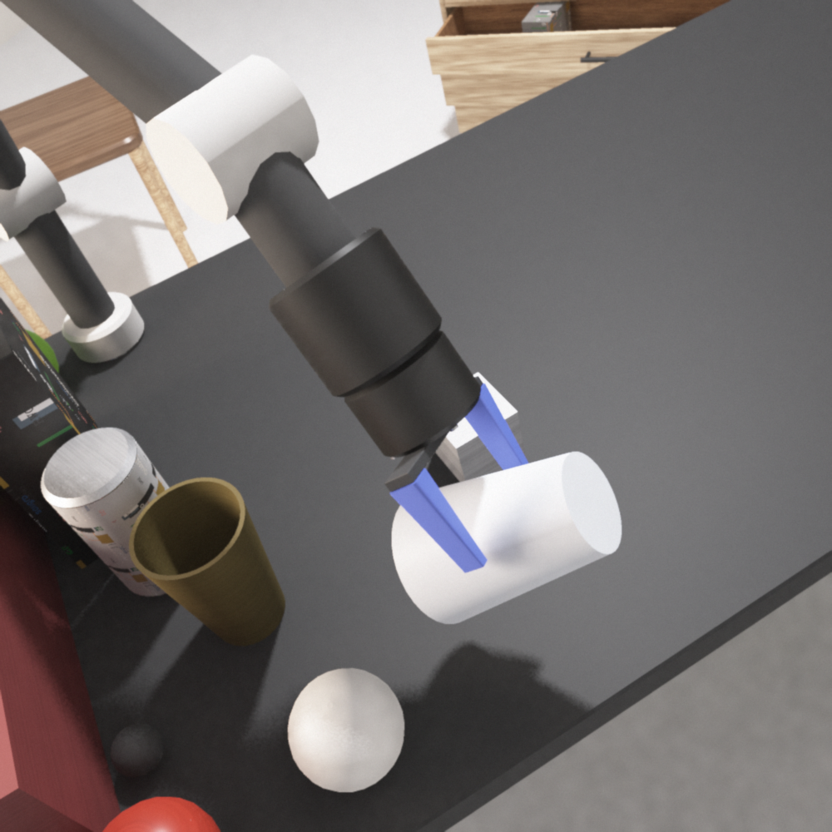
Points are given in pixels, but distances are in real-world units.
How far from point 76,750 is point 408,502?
0.274 metres

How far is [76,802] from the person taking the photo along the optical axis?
0.455 meters

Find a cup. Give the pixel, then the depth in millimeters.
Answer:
(512, 533), 410 millimeters

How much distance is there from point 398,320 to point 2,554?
0.346 metres

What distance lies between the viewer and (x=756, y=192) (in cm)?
76.8

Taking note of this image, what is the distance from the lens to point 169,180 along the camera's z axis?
15.87 inches

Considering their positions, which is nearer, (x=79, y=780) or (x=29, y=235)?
(x=79, y=780)

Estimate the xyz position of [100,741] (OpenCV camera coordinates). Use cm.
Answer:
(-20.6, 21.2, 53.9)

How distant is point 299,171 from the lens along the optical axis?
15.30 inches

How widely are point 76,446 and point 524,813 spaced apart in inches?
33.92

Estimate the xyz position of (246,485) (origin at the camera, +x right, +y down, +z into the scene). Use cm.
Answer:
(-13.6, 5.6, 66.3)

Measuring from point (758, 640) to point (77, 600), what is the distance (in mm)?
980

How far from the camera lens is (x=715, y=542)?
54.2 centimetres

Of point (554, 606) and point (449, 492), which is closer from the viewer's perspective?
point (449, 492)

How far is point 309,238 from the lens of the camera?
387 millimetres

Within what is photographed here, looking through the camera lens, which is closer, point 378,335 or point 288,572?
point 378,335

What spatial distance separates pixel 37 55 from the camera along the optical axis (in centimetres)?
348.5

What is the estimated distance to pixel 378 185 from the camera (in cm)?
91.4
